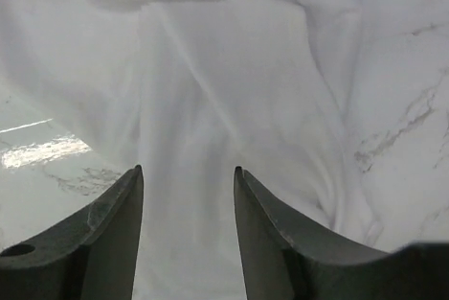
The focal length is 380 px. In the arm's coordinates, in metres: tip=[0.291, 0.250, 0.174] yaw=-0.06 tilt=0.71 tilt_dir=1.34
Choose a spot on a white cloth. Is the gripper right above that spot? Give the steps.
White cloth: pixel (184, 30)
Spot straight below the gripper: (160, 122)
Offset right in the picture ~ 0.020 m
Offset up in the picture ~ 0.073 m
Picture right, in the arm's axes = (cos(yaw), sin(yaw)) = (cos(-0.06), sin(-0.06)) = (0.998, -0.060)
Picture up, in the arm's axes = (-sin(yaw), cos(yaw)) = (0.060, 0.998)
Move = offset right * picture right + offset up * picture up = 0.020 * (0.998, -0.060) + 0.073 * (0.060, 0.998) = (0.024, 0.072) m
Goal = tip + move = (0.291, 0.250) + (0.024, 0.072) = (0.315, 0.322) m
Length of the move = sqrt(0.024**2 + 0.072**2) = 0.076 m
Lined up (within 0.02 m)? 0.076 >= 0.02, so no
